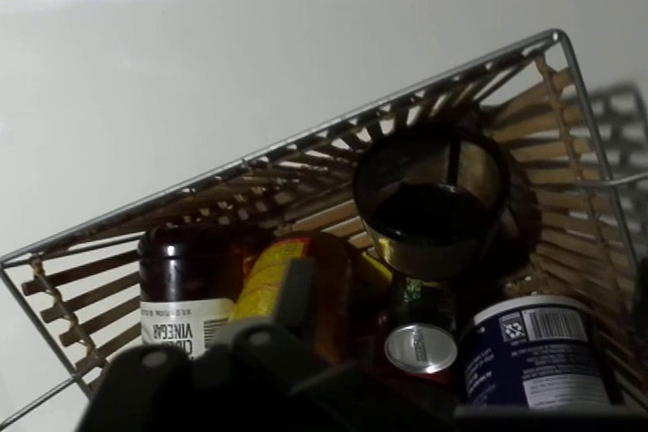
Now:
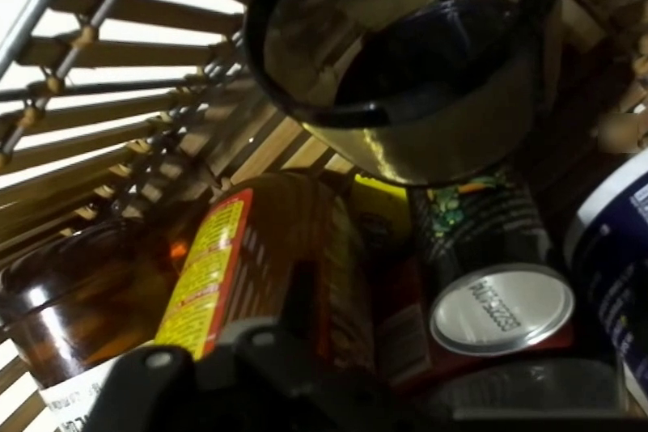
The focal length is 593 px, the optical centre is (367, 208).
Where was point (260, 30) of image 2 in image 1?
[359, 169]
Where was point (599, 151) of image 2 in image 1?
[501, 291]
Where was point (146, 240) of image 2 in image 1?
[234, 241]
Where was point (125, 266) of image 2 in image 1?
[223, 252]
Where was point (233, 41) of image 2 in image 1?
[335, 160]
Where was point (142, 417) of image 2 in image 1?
on the gripper
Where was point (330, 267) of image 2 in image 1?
[339, 296]
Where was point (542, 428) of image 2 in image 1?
on the gripper
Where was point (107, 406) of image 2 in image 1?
on the gripper
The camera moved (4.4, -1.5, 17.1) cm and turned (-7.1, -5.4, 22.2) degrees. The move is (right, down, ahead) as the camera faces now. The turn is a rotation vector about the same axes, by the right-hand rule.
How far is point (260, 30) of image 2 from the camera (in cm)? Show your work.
In image 1: (359, 169)
Lens distortion: small
Corrected for the turn = (359, 169) rotated by (7.1, 5.4, -22.2) degrees = (385, 91)
Parallax in x = 385 - 260 = 125 px
Pixels from centre = 385 - 367 = 18 px
Depth = (focal length * move right - pixels from centre * move ahead) / parallax = (593 * 4.4 - 18 * 17.1) / 125 = (2609.2 - 307.8) / 125 = 2301.4 / 125 = 18.4 cm
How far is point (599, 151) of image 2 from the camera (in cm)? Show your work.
In image 1: (501, 291)
Lens distortion: small
Corrected for the turn = (501, 291) rotated by (7.1, 5.4, -22.2) degrees = (567, 151)
Parallax in x = 567 - 599 = -32 px
Pixels from centre = 567 - 367 = 200 px
Depth = (focal length * move right - pixels from centre * move ahead) / parallax = (593 * 4.4 - 200 * 17.1) / (-32) = (2609.2 - 3420) / (-32) = -810.8 / (-32) = 25.3 cm
